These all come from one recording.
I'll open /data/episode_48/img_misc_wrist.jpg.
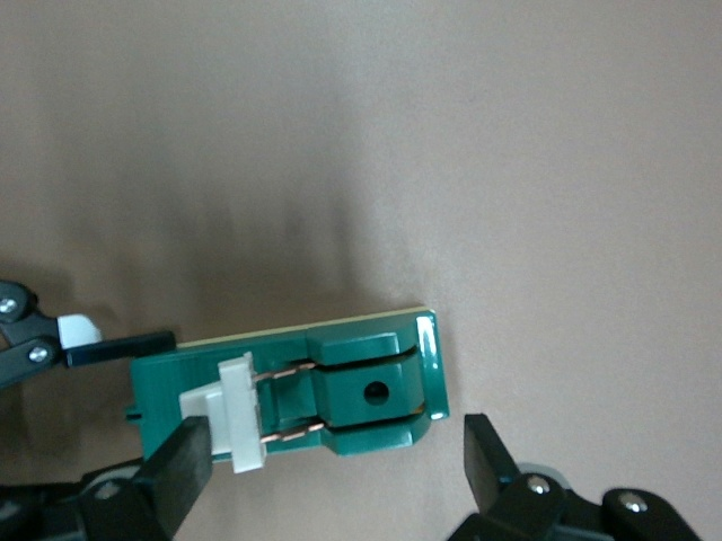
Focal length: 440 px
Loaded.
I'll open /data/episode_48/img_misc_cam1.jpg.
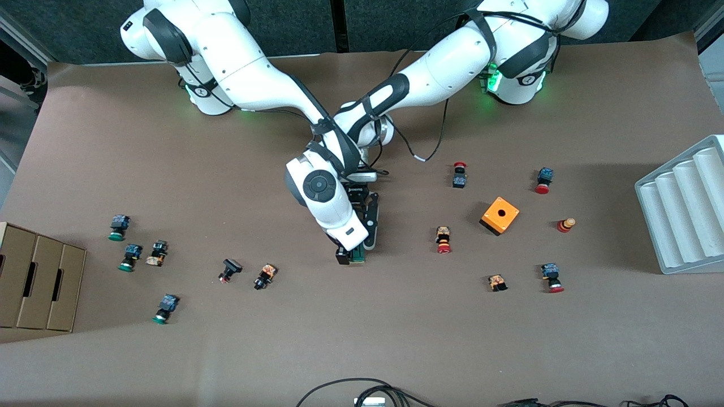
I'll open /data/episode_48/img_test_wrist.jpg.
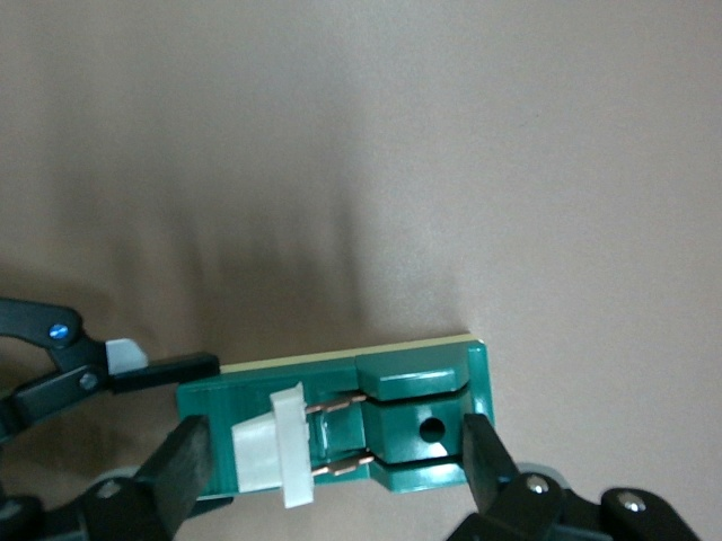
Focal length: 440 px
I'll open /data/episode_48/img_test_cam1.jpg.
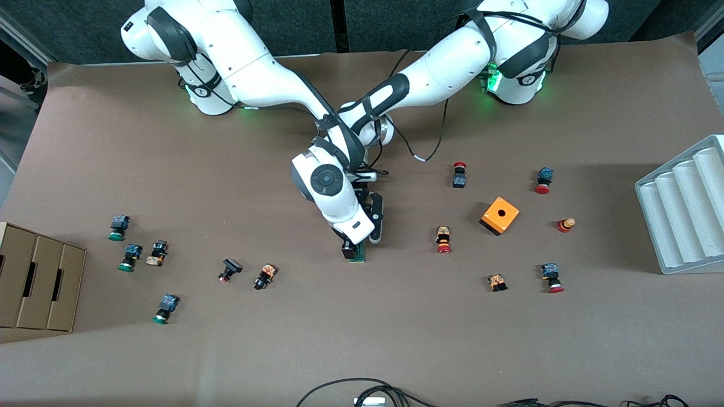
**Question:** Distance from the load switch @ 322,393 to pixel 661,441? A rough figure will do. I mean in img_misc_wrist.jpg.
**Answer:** I get 17 cm.

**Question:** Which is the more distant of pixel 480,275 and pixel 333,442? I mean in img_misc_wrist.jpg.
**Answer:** Pixel 480,275.

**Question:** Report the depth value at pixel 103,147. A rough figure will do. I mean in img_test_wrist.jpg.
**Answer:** Approximately 19 cm.

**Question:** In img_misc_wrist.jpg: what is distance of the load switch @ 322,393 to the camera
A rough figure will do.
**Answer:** I'd say 16 cm.

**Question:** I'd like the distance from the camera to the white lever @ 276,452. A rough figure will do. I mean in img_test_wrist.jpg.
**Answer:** 15 cm.

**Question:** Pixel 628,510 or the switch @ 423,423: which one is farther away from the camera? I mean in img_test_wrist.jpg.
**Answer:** The switch @ 423,423, it's more distant.

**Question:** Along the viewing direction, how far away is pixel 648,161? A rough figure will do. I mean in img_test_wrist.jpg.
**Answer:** It's roughly 20 cm from the lens.

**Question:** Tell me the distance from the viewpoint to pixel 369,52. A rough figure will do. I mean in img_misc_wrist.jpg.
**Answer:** It's roughly 20 cm from the lens.

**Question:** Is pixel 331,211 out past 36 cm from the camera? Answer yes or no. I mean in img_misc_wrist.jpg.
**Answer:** no

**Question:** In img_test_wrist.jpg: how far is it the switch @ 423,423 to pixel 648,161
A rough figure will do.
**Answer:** My estimate is 16 cm.

